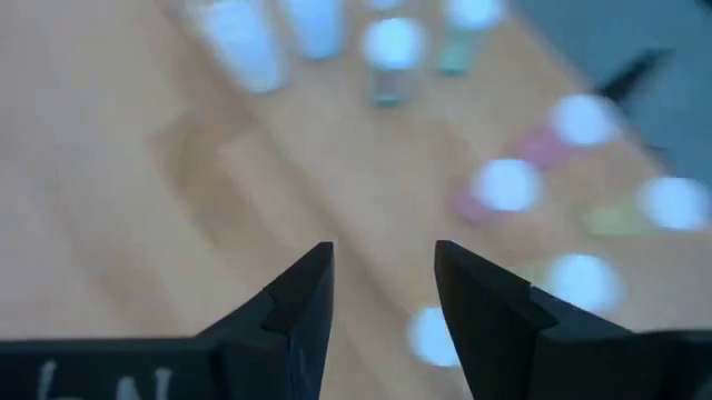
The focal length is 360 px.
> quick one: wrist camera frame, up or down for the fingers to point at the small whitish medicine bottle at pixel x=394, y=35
The gripper should go up.
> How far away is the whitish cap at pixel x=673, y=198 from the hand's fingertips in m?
approx 0.158 metres
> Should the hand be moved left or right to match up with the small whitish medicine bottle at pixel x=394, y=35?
right
